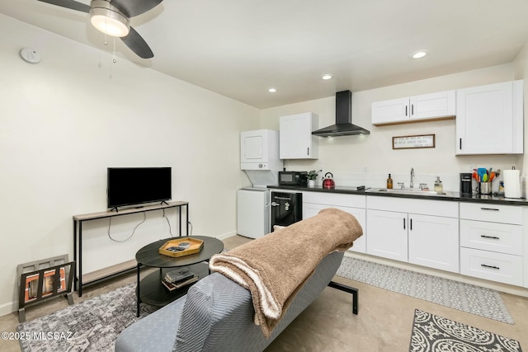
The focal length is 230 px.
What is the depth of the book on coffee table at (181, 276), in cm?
223.0
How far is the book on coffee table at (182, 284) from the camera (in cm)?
217.2
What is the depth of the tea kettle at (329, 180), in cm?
393.0
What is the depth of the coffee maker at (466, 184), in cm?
296.9
